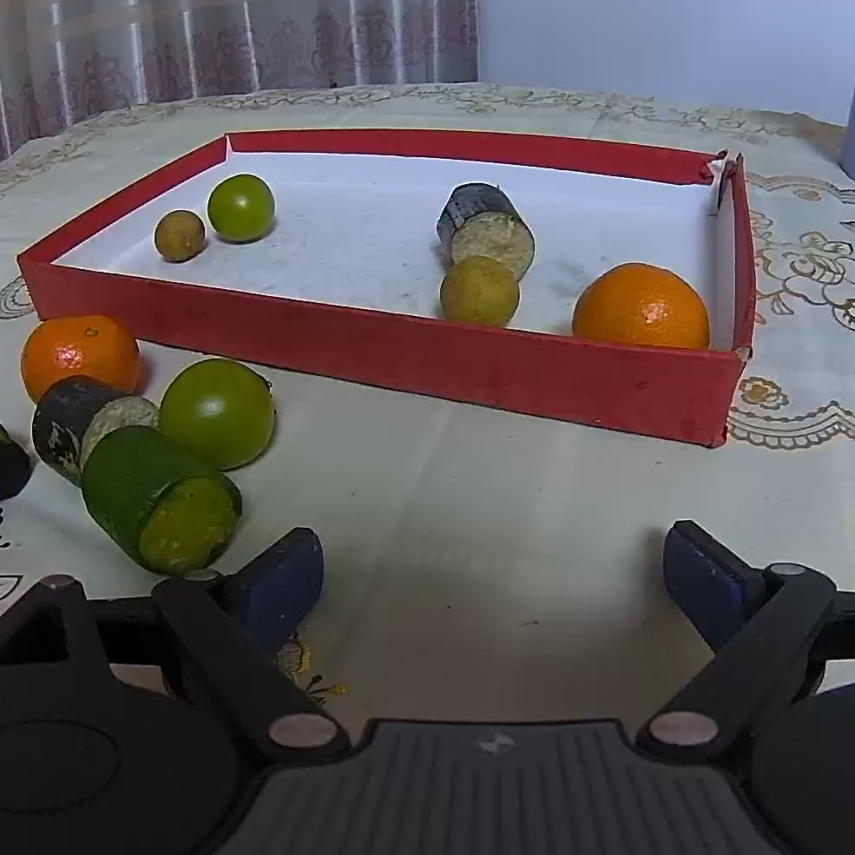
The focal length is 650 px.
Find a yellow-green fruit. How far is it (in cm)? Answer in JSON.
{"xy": [478, 286], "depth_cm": 23.0}
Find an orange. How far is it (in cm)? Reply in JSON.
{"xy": [637, 302], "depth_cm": 18.9}
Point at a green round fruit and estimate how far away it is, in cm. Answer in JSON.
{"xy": [218, 407], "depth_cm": 17.5}
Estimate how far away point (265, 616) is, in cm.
10.3
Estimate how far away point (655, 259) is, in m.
0.293
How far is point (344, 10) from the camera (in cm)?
107.6
